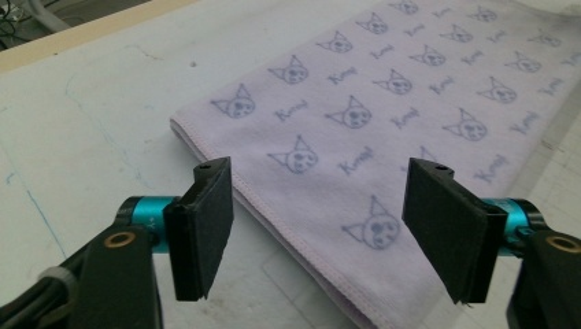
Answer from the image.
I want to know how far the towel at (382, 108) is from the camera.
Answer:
In this image, the depth of the towel at (382, 108) is roughly 8.3 inches.
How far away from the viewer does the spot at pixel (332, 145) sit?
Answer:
The range from the camera to the spot at pixel (332, 145) is 7.5 inches.
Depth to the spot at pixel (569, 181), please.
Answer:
Relative to the camera, the spot at pixel (569, 181) sits at a depth of 7.8 inches.
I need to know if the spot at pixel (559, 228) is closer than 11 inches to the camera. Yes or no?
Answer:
yes
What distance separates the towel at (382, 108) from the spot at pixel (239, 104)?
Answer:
In the real scene, the towel at (382, 108) and the spot at pixel (239, 104) are separated by 4.0 inches, point to point.
